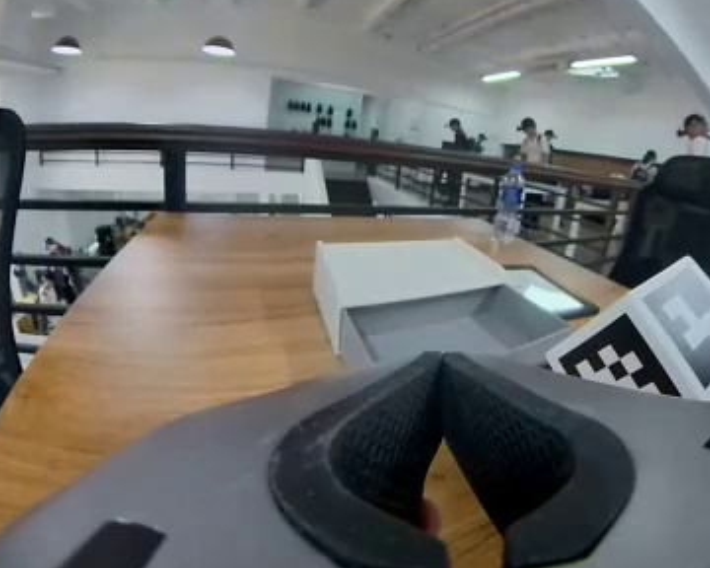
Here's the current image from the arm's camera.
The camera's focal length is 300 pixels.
Prompt: Work out how far the surface at column 288, row 166 is from the camera's viewpoint.
Response: 5.85m from the camera.

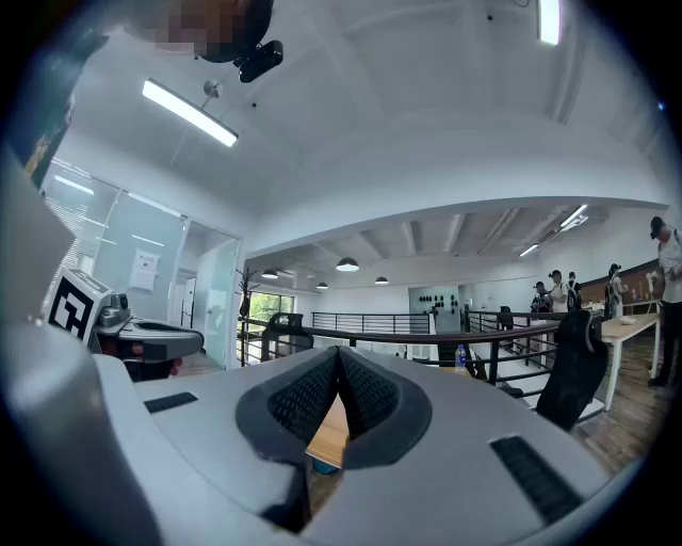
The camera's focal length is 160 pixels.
Prompt: Work out how far the surface at column 395, row 176 is from the camera's viewpoint.
Response: 1.67m from the camera.

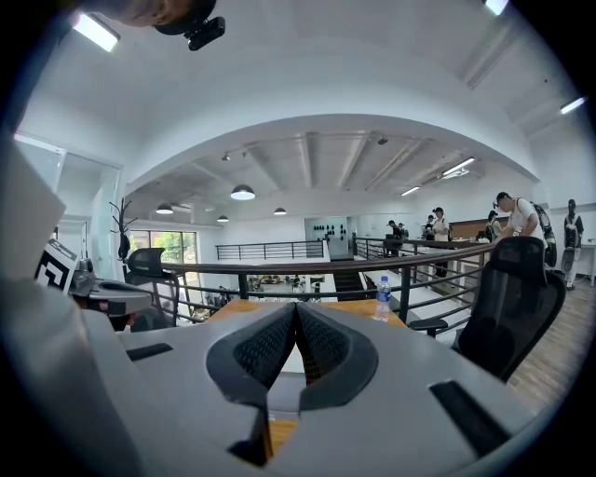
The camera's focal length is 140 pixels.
Prompt: Work out how far the surface at column 333, row 234 is from the camera's viewpoint.
Response: 6.44m from the camera.

